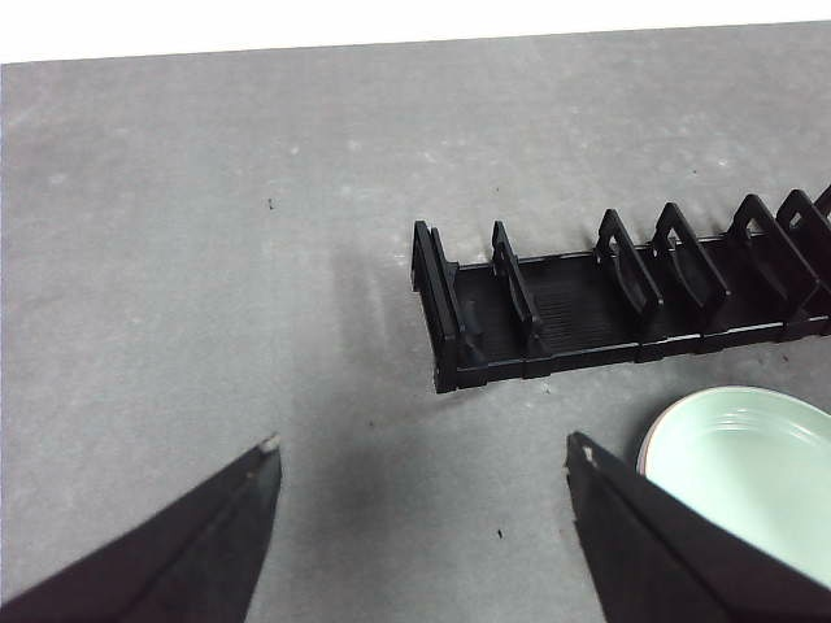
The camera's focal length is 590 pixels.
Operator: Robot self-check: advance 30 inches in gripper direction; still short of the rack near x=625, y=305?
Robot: no
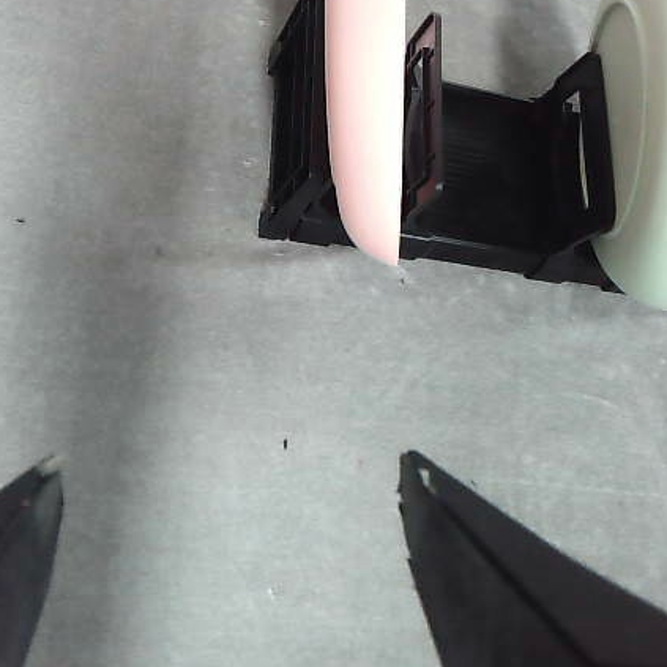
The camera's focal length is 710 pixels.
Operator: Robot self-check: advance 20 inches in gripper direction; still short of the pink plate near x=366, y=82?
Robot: no
